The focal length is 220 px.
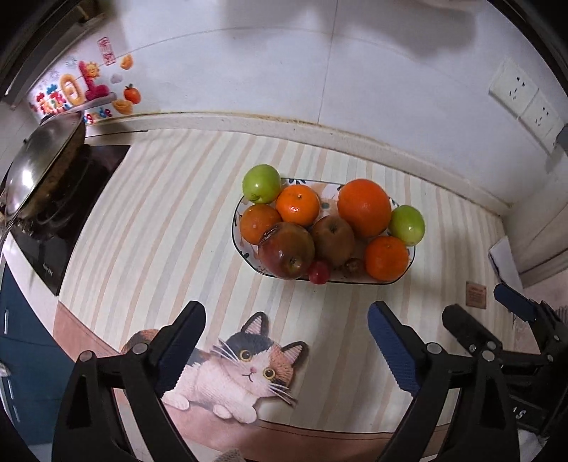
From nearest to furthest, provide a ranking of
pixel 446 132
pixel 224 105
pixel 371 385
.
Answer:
pixel 371 385 → pixel 446 132 → pixel 224 105

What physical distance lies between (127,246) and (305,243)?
1.000ft

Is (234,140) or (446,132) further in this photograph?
(234,140)

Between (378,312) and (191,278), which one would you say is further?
(191,278)

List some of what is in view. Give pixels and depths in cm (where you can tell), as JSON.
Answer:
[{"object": "wok", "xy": [39, 167]}, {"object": "patterned plate", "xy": [358, 281], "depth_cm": 27.0}]

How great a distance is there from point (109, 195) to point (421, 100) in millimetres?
621

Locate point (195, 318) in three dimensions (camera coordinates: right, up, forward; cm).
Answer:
(-4.5, -3.9, 9.8)

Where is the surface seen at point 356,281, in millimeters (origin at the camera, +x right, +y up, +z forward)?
(92, -52, 270)

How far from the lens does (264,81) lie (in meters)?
0.302

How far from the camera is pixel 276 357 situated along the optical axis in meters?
0.256

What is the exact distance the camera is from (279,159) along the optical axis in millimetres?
386

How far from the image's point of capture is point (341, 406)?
22.8cm

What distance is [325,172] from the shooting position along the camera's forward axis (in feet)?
1.238

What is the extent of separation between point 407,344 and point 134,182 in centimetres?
49.1

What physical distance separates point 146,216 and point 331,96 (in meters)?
0.384

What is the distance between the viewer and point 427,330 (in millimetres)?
270

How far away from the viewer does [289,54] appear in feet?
0.806

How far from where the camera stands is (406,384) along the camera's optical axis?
0.211 ft
